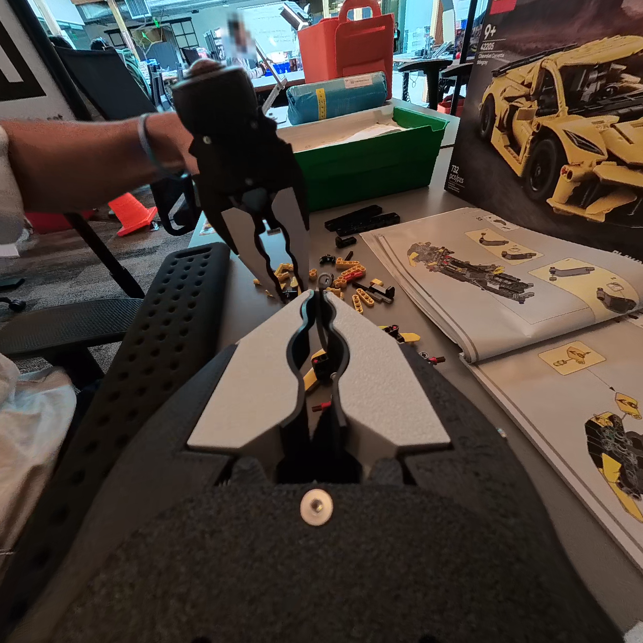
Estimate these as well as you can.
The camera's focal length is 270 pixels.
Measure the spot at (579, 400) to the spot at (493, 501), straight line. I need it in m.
roughly 0.218 m
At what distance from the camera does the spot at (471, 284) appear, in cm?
roughly 30.1 cm
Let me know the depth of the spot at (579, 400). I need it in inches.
roughly 7.9 in
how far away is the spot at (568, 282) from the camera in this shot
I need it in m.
roughly 0.263 m
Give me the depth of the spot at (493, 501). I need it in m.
roughly 0.054 m
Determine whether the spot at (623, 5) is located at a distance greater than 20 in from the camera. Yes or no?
no
